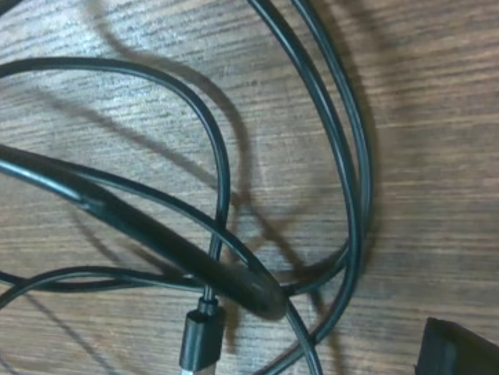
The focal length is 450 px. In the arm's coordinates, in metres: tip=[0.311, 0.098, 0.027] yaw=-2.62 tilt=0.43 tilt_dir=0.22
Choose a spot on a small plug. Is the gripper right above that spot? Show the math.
Small plug: at (206, 320)
Where the gripper would land: (268, 262)
Gap right in the image ~ -0.014 m
Gap up in the image ~ -0.017 m
Image right, in the arm's axes = (cos(yaw), sin(yaw)) = (cos(-2.62), sin(-2.62)) = (-0.867, -0.498)
Image up, in the arm's axes = (-sin(yaw), cos(yaw)) = (0.498, -0.867)
Move = gap right * image right + gap up * image up = -0.014 * (-0.867, -0.498) + (-0.017) * (0.498, -0.867) = (0.004, 0.022) m
Target = tip + move = (0.311, 0.098) + (0.004, 0.022) = (0.315, 0.120) m
Length of the move = sqrt(0.004**2 + 0.022**2) = 0.022 m
Lined up (within 0.02 m)? 0.022 >= 0.02, so no
